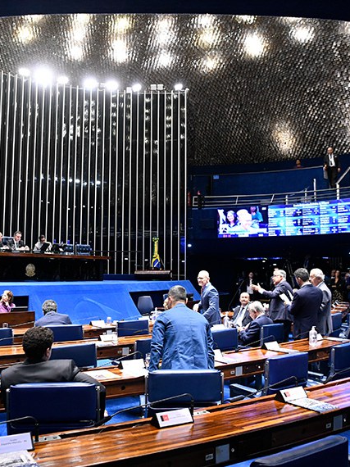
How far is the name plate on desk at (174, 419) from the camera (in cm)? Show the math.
Edge pixels: (156, 421), (192, 414)
True size ~ 19.8 cm
Apparent size = sqrt((192 - 156)**2 + (421 - 414)**2) = 37 px
Focal length ~ 490 px
Depth = focal length * true size / apparent size = 490 * 19.8 / 37 = 262.2 cm
